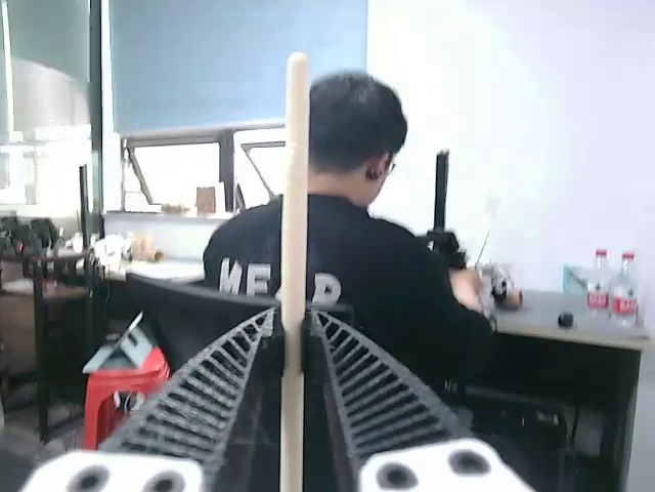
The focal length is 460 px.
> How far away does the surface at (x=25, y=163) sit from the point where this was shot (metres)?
2.401 metres
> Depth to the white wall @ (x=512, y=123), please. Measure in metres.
1.760 metres
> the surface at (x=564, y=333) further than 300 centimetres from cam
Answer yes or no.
No
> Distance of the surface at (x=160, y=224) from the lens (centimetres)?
256.0 centimetres
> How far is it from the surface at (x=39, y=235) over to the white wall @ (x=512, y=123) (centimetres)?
199.3 centimetres
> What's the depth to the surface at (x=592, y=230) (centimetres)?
168.9 centimetres
